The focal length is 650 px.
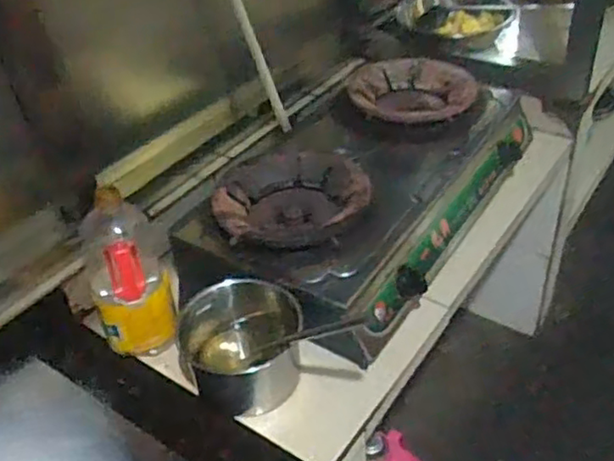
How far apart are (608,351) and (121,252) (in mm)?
1392

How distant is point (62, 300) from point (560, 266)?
1.22 meters

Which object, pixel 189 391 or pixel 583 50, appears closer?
pixel 189 391

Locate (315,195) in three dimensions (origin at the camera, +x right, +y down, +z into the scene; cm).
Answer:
(1.5, -6.0, 110.1)

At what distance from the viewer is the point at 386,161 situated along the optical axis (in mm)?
1275

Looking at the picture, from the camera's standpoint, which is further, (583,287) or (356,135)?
(583,287)

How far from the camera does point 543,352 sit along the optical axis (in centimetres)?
172.4

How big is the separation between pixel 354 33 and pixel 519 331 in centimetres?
89.9

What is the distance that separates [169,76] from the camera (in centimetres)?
125.5

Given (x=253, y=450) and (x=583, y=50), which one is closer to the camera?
(x=253, y=450)

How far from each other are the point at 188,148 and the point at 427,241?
49.1cm

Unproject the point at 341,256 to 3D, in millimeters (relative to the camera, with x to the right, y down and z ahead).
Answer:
(52, 39, 973)

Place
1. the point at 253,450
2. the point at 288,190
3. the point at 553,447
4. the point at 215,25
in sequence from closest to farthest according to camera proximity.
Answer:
1. the point at 253,450
2. the point at 288,190
3. the point at 215,25
4. the point at 553,447

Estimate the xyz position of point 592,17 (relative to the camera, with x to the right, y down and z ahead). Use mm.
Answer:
(557, -416, 1262)

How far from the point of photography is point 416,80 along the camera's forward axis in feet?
4.40

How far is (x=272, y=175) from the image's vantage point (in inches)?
43.29

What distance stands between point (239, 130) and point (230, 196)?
353mm

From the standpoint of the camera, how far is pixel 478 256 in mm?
1125

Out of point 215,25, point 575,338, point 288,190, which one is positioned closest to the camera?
point 288,190

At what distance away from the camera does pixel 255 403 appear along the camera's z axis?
926 millimetres

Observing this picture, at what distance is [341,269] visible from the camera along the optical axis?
3.170ft

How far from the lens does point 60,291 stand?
1.06m

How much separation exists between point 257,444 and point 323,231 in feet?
1.06
